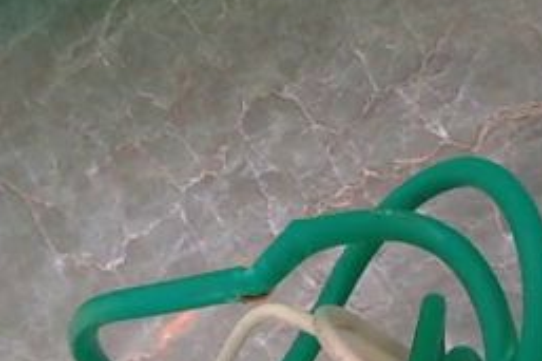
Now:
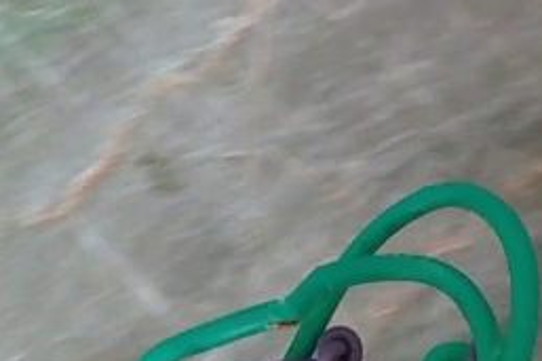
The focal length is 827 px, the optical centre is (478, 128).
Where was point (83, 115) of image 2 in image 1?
out of view
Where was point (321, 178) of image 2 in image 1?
out of view
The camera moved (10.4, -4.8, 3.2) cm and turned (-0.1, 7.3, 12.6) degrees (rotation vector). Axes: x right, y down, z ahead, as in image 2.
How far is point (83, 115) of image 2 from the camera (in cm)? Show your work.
Same point in image 1: out of view, so can't triangulate
Estimated depth ≈ 14.0 cm
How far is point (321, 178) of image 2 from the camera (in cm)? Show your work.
Same point in image 1: out of view, so can't triangulate
Estimated depth ≈ 13.0 cm
